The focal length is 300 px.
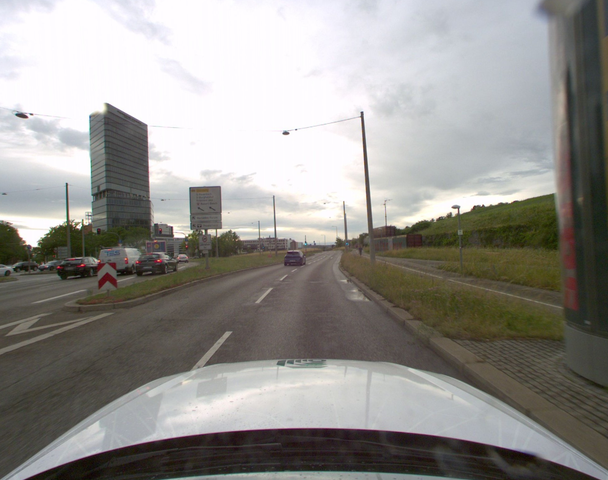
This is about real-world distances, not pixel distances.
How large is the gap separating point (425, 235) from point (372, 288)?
4880 centimetres

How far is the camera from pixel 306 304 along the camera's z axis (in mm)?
7784

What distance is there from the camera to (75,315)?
6.75m

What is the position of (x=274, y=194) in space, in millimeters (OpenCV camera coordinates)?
(-5971, -8735, 58839)

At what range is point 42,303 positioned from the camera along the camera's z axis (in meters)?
8.67

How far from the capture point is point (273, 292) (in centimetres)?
1001

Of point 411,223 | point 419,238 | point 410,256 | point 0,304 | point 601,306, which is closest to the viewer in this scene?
point 601,306

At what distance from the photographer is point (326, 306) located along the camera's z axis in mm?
7524

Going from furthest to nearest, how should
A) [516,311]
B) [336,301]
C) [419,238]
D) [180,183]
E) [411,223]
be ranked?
[411,223]
[419,238]
[180,183]
[336,301]
[516,311]

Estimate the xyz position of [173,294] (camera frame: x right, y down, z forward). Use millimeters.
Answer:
(-4246, 1732, 9673)

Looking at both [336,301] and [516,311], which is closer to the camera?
[516,311]

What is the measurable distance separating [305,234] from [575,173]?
62158 mm

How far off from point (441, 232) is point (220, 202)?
129 feet

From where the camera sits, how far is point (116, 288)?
10121mm

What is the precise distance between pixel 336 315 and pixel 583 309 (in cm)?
411

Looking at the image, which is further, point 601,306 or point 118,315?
point 118,315

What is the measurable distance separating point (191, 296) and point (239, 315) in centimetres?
343

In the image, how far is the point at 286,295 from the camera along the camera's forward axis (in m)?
9.25

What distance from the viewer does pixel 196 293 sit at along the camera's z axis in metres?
9.74

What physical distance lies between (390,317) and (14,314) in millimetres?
8828

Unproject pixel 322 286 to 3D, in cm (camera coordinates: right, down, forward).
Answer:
(64, 171, 1120)

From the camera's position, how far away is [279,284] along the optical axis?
1181 cm

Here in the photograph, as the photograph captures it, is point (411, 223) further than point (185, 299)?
Yes
